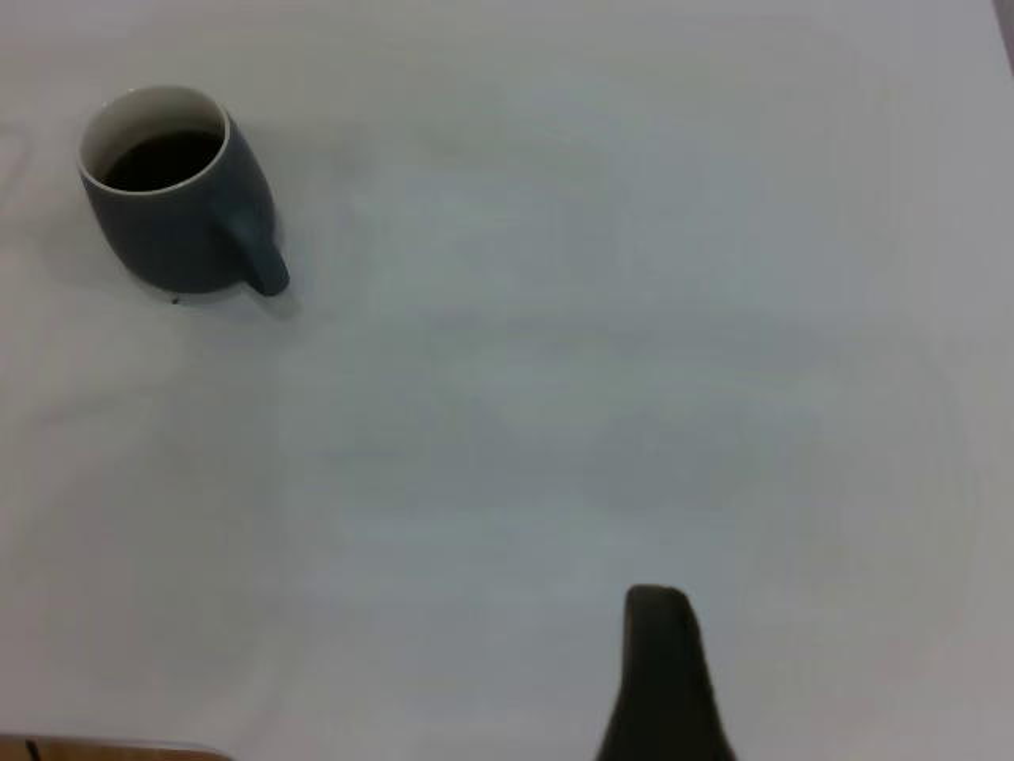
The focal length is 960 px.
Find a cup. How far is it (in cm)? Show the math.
Location: (184, 149)
Edges: (128, 94), (224, 286)
Span in pixels = sqrt((224 - 128)^2 + (286 - 94)^2) = 215 px
Actual span: about 11.5 cm
Distance from the camera = focal length * actual span / span in pixels = 960 * 11.5 / 215 = 51.3 cm
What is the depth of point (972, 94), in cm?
64.3
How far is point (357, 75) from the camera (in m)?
0.647
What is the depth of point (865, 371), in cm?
53.8
